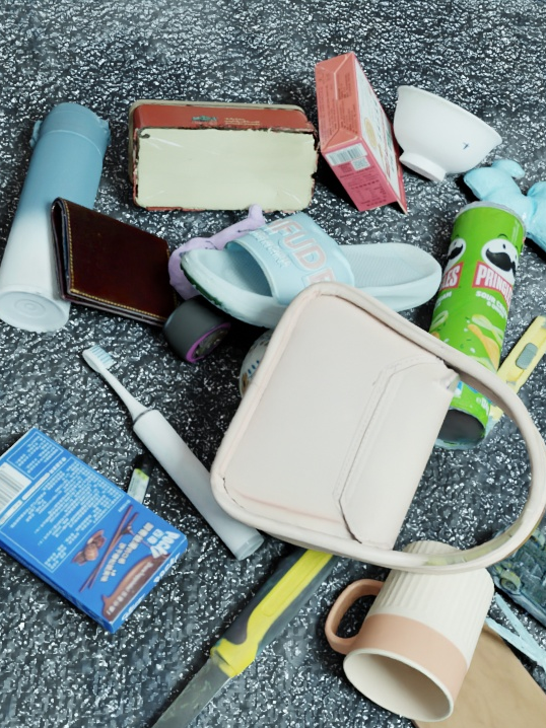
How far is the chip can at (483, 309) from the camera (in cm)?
85.2
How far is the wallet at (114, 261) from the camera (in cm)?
79.6
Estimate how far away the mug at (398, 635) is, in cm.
70.3
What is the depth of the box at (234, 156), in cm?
85.9
